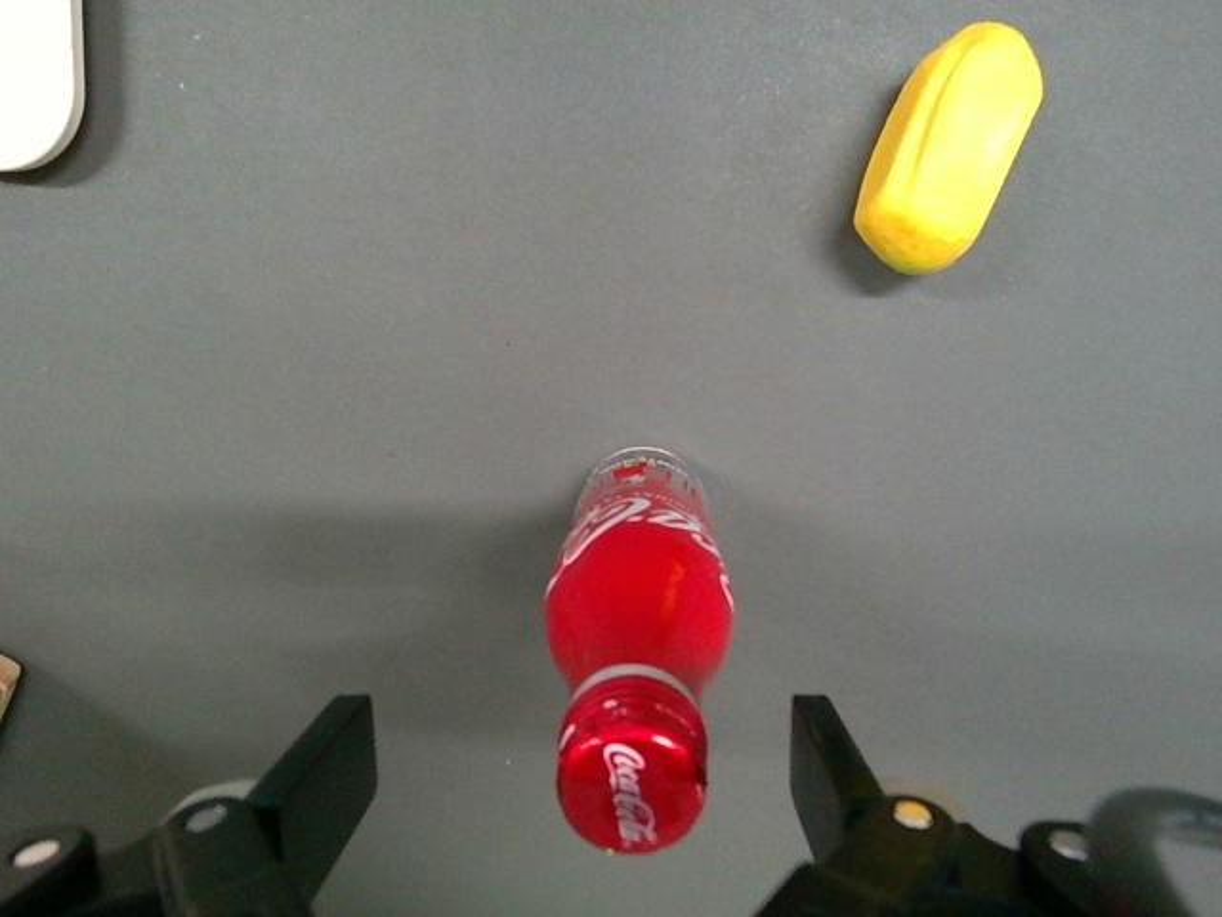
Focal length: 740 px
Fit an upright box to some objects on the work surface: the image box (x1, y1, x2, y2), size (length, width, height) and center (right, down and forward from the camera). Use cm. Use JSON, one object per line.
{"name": "red coca-cola bottle", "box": [546, 449, 733, 854], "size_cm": [4.0, 3.8, 18.8], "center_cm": [0.8, 2.6, 21.2]}
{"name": "yellow plastic fruit", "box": [853, 23, 1043, 275], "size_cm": [7.8, 3.8, 4.5], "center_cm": [11.2, -10.5, 25.5]}

